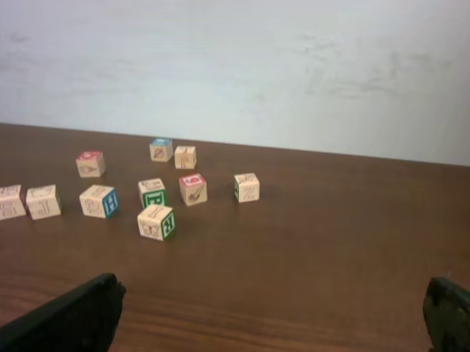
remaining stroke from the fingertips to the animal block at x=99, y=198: 27 cm
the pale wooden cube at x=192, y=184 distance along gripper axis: 32 cm
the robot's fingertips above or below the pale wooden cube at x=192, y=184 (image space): below
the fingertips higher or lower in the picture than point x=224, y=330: higher
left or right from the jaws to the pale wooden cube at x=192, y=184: left
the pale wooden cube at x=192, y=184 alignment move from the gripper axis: left: 11 cm; down: 12 cm
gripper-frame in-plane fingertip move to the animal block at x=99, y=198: left: 21 cm; down: 12 cm
